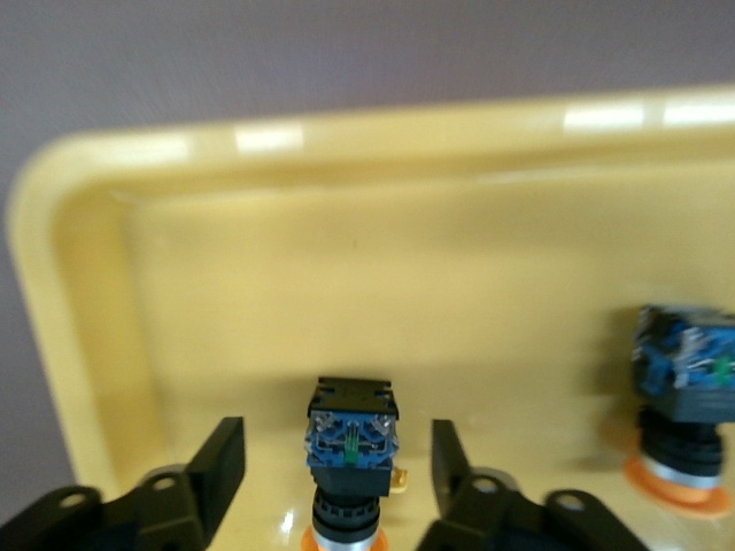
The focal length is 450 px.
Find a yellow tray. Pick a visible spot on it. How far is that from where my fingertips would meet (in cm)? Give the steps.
Where the fingertips would meet: pixel (341, 439), depth: about 16.4 cm
Yellow tray: pixel (467, 255), depth: about 18.6 cm
Ahead = object depth - fingertip depth = 18.6 - 16.4 = 2.2 cm
Right of the fingertips: about 5.2 cm
Down from the fingertips: about -6.9 cm
Straight-line distance = sqrt(ahead^2 + right^2 + down^2) = sqrt(2.2^2 + 5.2^2 + (-6.9)^2) = 8.9 cm
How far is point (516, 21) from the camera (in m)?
0.164
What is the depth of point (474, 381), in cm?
20.1
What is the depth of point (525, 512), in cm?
10.8
